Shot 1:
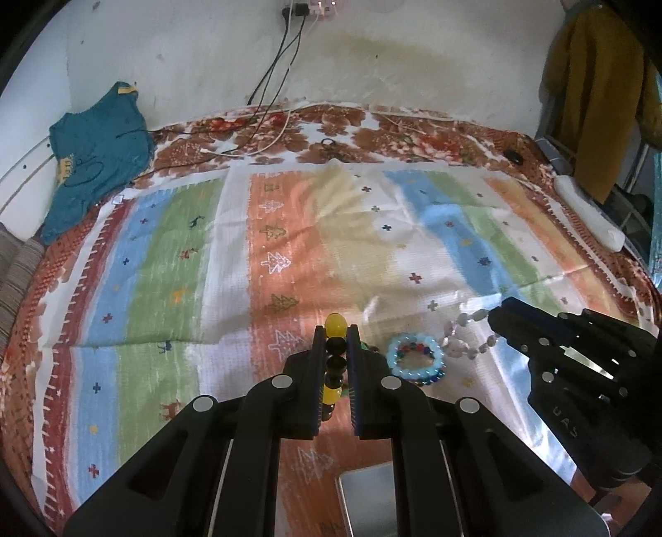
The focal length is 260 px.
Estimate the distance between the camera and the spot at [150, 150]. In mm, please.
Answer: 553 mm.
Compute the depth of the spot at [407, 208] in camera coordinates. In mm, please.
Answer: 471 mm.
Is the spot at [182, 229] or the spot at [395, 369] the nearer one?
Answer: The spot at [395, 369].
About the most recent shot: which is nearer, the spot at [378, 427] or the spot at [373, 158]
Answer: The spot at [378, 427].
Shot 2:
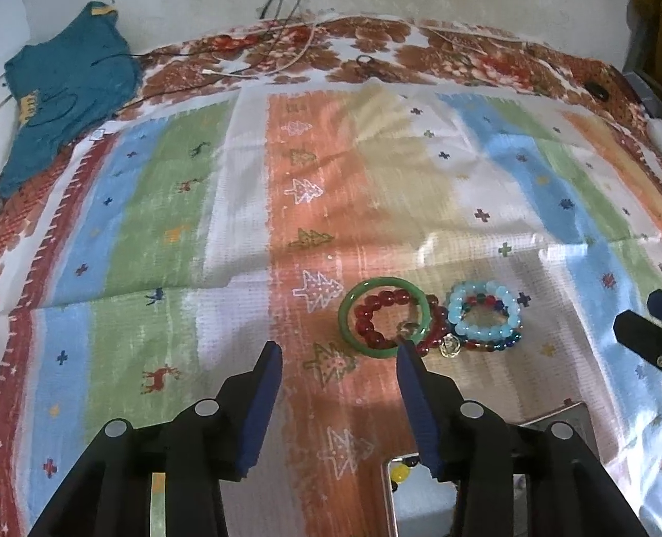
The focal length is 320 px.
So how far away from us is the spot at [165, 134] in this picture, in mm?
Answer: 435 mm.
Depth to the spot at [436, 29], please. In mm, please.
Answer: 646 mm.
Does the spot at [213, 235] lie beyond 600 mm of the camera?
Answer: No.
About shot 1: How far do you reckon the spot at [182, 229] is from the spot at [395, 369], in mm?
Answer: 402 mm.
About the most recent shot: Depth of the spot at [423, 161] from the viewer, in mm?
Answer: 375 mm.
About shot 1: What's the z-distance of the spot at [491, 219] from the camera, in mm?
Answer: 492 mm.
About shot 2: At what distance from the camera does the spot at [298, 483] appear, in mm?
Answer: 172 mm.
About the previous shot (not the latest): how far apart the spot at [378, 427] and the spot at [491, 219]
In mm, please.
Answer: 571 mm.
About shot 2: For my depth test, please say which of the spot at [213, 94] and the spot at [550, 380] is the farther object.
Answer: The spot at [213, 94].
